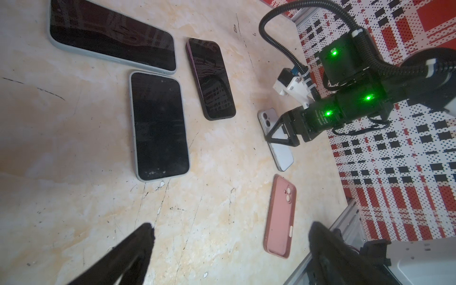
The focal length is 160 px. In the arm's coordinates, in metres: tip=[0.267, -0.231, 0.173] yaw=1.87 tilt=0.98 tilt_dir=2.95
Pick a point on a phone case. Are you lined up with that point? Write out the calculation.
Phone case: at (281, 215)
Spot straight below the gripper: (160, 217)
Gap right in the picture ≈ 0.256 m
Gap up in the picture ≈ -0.006 m
Picture right, in the arm's axes = (cos(yaw), sin(yaw)) = (cos(1.87), sin(1.87)) = (-0.295, 0.956)
Picture up, in the arm's axes = (-sin(yaw), cos(yaw)) = (-0.956, -0.295)
Move = gap right · picture right + gap up · picture up = 0.256 · (-0.295, 0.956) + (-0.006) · (-0.956, -0.295) = (-0.070, 0.247) m
Goal = tip + move = (0.267, -0.231) + (-0.070, 0.247) = (0.197, 0.016) m
Distance to move = √((-0.070)² + 0.247²) = 0.257 m
Lined up (within 0.02 m)? 0.257 ≥ 0.02, so no
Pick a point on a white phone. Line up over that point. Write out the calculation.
White phone: at (268, 118)
Spot straight below the gripper: (160, 217)
Gap right in the picture ≈ 0.227 m
Gap up in the picture ≈ 0.206 m
Picture right, in the arm's axes = (cos(yaw), sin(yaw)) = (cos(1.87), sin(1.87)) = (-0.295, 0.956)
Picture up, in the arm's axes = (-sin(yaw), cos(yaw)) = (-0.956, -0.295)
Move = gap right · picture right + gap up · picture up = 0.227 · (-0.295, 0.956) + 0.206 · (-0.956, -0.295) = (-0.264, 0.156) m
Goal = tip + move = (0.267, -0.231) + (-0.264, 0.156) = (0.003, -0.075) m
Distance to move = √((-0.264)² + 0.156²) = 0.307 m
Lined up before the move (within 0.02 m)? 0.307 ≥ 0.02, so no
